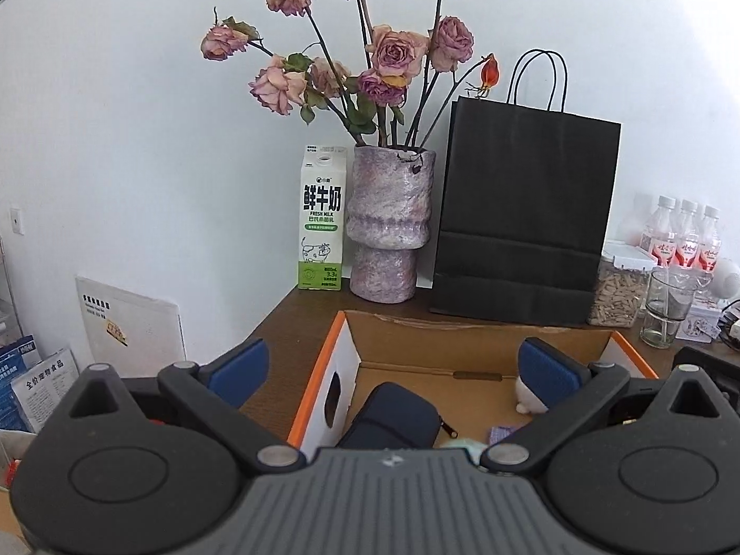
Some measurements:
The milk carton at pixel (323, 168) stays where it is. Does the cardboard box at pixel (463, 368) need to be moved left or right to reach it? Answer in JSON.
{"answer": "left"}

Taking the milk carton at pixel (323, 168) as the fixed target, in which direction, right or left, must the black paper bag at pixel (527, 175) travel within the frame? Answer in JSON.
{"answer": "left"}

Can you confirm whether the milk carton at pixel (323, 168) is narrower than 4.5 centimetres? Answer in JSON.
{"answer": false}

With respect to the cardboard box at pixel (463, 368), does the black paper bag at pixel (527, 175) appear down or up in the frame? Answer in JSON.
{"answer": "up"}

